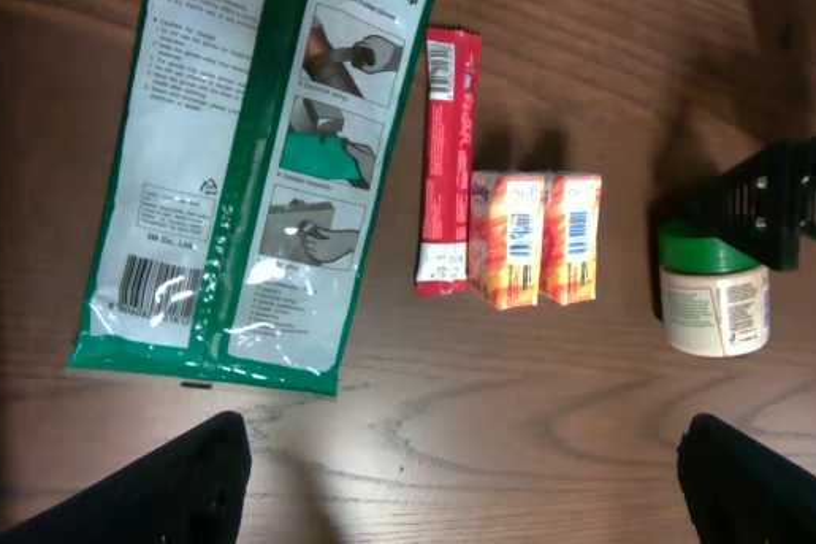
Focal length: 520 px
How far must the arm move sideways so the gripper is aligned with the jar in cm? No need to be exact. Use signs: + is left.

-16

Operator check: the green packet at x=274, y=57 left or right of TCP?

left

How far above or below the gripper's pointing line is the green packet in the wrist camera image in cm? No need to be exact. Count up as positive.

5

